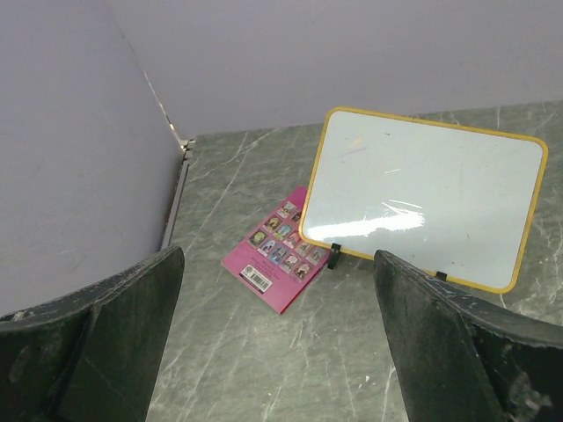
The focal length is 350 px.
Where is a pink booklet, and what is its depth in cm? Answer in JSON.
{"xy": [273, 261], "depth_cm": 54.1}
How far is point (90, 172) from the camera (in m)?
0.463
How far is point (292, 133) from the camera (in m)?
0.717
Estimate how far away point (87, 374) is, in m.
0.078
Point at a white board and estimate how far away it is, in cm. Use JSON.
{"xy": [441, 195], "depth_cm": 47.4}
